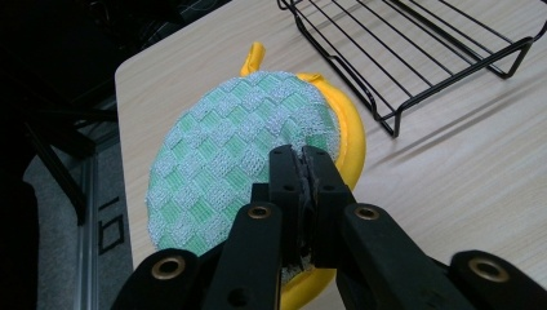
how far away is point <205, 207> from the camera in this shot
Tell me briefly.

The scene depth at point <205, 207> is 113 mm.

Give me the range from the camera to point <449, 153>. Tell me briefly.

In camera coordinates, point <449, 153> has a depth of 220 mm.

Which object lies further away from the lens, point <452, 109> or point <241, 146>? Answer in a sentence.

Of point <452, 109> and point <241, 146>, the one with the larger depth is point <452, 109>.

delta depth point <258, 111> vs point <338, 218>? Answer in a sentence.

In this image, point <258, 111> is behind point <338, 218> by roughly 56 mm.

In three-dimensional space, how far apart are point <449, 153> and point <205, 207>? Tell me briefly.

The straight-line distance between point <449, 153> and point <205, 207> is 199 mm.

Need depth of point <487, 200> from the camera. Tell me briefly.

By my estimate, point <487, 200> is 197 mm from the camera.

